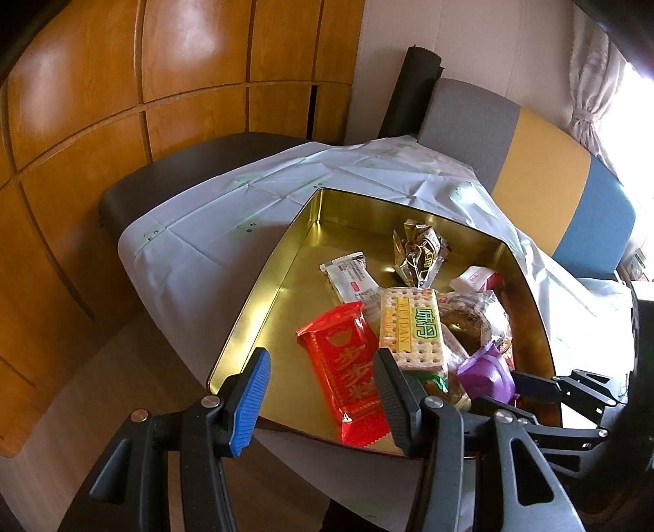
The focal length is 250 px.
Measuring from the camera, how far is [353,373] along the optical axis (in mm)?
173

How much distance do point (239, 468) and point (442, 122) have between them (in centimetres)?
140.9

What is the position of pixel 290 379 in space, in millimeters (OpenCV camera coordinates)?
(-24, 74, 189)

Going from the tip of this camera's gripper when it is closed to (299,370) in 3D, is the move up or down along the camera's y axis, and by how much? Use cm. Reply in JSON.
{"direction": "down", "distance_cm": 3.3}

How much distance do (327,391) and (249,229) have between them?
22.7 cm

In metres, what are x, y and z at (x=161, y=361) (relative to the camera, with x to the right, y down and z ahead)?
(-0.549, 0.259, 0.710)

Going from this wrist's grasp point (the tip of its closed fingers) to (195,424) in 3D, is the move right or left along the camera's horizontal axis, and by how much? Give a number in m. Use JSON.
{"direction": "left", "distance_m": 0.038}

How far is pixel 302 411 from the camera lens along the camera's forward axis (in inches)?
6.82

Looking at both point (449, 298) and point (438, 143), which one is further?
point (438, 143)

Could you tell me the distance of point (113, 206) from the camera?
0.36m

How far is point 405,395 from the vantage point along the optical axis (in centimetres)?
7.8

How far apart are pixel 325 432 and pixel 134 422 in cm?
14.0

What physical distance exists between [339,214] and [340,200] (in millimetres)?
19

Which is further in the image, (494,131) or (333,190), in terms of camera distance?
(494,131)

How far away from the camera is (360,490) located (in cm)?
14.7

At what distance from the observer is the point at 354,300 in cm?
23.4

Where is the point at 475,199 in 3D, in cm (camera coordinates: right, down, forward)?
(34.3, -19.3, 46.2)

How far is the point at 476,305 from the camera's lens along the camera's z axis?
0.641ft

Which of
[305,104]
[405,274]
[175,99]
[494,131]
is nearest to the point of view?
[405,274]

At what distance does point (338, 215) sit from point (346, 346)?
0.20 m

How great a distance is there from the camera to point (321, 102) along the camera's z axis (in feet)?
3.20

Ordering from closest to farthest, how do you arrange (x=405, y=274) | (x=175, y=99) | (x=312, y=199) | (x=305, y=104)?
(x=405, y=274), (x=312, y=199), (x=175, y=99), (x=305, y=104)

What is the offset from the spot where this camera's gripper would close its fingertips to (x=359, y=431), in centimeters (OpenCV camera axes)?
(2.6, 6.5, 2.1)

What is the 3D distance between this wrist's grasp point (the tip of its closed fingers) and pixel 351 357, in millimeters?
57

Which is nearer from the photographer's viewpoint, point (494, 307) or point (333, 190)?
point (494, 307)

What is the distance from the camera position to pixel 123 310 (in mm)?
678

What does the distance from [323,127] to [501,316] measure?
1.25m
